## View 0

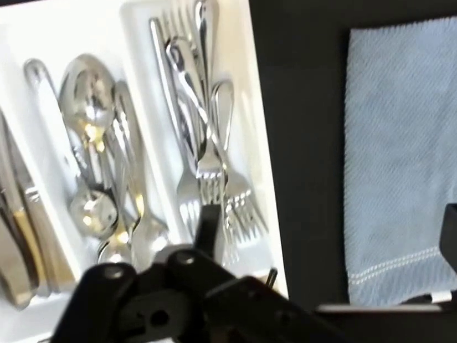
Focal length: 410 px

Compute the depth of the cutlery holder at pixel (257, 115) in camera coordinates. about 35.9 cm
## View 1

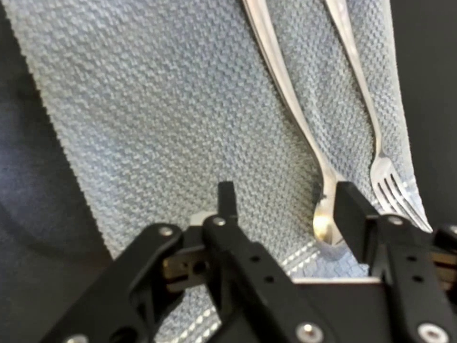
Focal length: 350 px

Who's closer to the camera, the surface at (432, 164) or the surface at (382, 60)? the surface at (382, 60)
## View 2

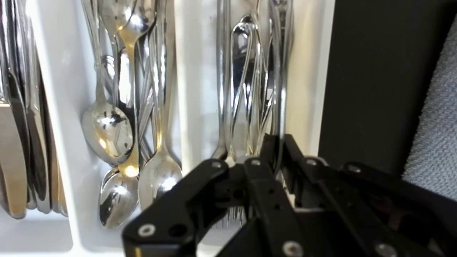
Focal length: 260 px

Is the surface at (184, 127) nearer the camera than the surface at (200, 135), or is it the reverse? the surface at (184, 127)
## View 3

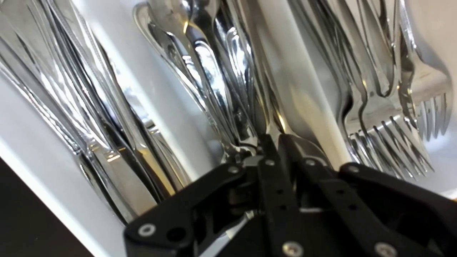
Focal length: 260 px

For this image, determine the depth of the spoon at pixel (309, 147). about 17.6 cm
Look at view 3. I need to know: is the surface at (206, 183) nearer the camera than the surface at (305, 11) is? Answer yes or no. yes
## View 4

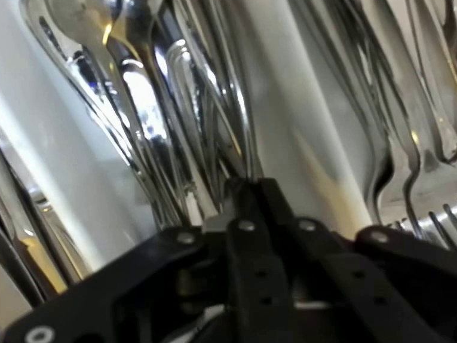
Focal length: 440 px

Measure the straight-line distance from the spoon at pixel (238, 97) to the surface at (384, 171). about 7.0 cm
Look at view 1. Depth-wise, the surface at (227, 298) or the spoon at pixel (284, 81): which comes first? the surface at (227, 298)
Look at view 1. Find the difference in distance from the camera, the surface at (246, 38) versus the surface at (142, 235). about 6.8 cm
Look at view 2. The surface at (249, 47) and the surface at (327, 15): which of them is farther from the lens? the surface at (249, 47)
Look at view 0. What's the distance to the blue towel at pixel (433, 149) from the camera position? about 42.6 cm
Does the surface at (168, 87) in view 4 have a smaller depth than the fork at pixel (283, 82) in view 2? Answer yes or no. yes
